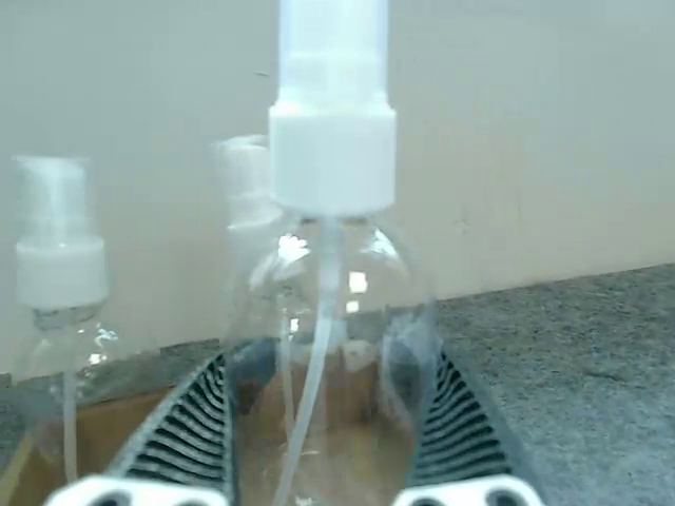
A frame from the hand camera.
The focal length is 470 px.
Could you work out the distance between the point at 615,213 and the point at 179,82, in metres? ~0.294 m
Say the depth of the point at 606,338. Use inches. ~10.9 in
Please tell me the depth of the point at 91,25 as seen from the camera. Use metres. ~0.230 m
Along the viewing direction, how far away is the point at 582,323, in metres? ~0.294 m
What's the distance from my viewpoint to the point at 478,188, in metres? ~0.305 m
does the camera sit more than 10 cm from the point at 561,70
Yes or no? Yes
